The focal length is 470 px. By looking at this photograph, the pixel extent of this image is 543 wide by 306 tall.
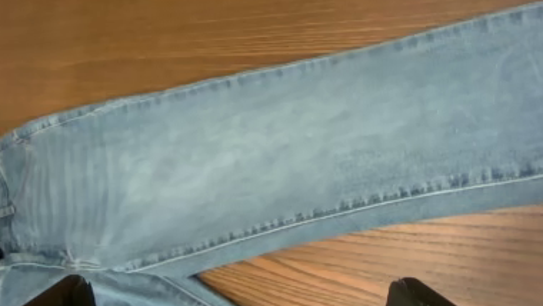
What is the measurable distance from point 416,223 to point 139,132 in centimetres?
35.0

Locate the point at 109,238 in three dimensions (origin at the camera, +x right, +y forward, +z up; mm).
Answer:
(-211, 593, -110)

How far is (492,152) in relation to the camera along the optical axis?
400mm

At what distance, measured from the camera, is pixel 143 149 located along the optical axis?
1.899 ft

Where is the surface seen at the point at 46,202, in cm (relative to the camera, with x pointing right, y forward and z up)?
(-32.4, 64.8, -7.1)

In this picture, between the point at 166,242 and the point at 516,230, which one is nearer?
the point at 516,230

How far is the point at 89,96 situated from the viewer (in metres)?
0.639

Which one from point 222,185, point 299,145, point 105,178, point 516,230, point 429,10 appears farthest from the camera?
point 105,178

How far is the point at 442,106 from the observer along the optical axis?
42.0 cm

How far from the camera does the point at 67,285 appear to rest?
0.279 feet

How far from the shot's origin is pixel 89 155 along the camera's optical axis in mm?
621

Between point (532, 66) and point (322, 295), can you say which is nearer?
point (532, 66)

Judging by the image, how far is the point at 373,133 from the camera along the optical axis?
1.466 ft

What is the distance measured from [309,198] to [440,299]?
388 millimetres

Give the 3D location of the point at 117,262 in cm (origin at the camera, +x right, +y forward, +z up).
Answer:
(-19.6, 58.3, -13.9)

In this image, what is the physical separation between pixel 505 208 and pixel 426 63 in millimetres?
140

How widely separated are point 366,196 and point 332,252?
6.4cm

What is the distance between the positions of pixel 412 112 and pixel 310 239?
0.511 ft

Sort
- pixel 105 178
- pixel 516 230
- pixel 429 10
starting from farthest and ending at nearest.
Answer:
pixel 105 178 > pixel 429 10 > pixel 516 230

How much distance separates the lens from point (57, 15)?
2.268 feet

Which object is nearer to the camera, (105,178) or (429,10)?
(429,10)

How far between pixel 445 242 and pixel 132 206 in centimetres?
36.5

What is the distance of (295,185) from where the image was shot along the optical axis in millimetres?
480
